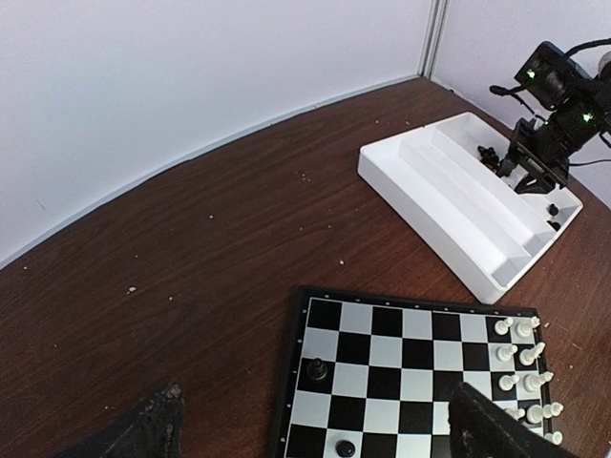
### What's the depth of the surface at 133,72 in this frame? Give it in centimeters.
35.4 cm.

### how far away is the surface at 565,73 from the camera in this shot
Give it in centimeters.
25.5 cm.

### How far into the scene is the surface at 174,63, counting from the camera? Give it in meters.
0.384 m.

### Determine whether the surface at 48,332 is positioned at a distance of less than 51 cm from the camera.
Yes.

